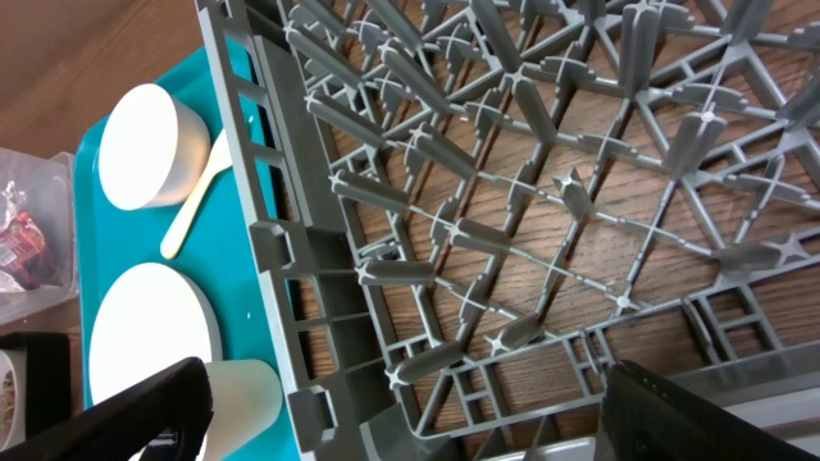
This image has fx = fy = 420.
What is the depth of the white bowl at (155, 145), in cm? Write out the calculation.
Real size ≈ 11.3 cm
Edges: (123, 209), (177, 101)
Size in the image = √((177 − 123)² + (209 − 101)²) = 121 px
Distance from the camera = focal length × real size ÷ size in the image = 420 × 11.3 ÷ 121 = 39.2 cm
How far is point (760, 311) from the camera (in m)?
0.20
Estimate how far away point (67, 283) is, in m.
0.49
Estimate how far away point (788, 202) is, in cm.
20.2
